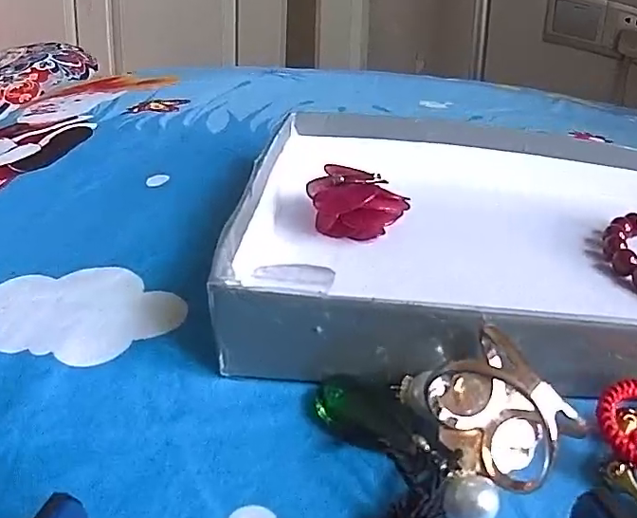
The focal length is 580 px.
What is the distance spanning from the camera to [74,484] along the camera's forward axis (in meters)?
0.137

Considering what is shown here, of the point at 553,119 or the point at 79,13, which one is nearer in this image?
the point at 553,119

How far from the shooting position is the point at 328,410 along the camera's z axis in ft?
0.513

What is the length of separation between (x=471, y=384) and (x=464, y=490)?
29 mm

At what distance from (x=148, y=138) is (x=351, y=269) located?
0.203m

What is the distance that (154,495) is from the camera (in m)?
0.136

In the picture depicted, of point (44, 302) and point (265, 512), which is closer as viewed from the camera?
point (265, 512)

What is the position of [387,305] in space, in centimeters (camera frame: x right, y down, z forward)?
(1.8, 1.2, 15.5)

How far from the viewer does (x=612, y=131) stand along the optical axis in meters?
0.437

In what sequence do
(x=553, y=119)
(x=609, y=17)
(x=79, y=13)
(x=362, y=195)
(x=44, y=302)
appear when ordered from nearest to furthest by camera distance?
(x=44, y=302) < (x=362, y=195) < (x=553, y=119) < (x=609, y=17) < (x=79, y=13)

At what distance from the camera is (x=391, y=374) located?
6.57 inches

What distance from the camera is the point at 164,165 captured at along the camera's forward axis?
325 millimetres

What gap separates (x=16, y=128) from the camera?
383 millimetres

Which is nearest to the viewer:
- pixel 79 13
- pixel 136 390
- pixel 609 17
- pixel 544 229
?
pixel 136 390

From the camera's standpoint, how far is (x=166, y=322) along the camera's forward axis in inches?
7.82

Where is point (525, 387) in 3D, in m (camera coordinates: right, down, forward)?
(0.053, 0.032, 0.140)

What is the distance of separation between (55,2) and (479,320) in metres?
1.059

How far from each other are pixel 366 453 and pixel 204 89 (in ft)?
1.213

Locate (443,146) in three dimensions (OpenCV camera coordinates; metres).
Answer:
(0.065, -0.060, 0.302)

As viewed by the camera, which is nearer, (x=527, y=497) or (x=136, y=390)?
(x=527, y=497)

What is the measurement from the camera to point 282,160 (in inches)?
10.85

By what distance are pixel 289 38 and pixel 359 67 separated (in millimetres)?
125

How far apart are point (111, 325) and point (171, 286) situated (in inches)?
1.19
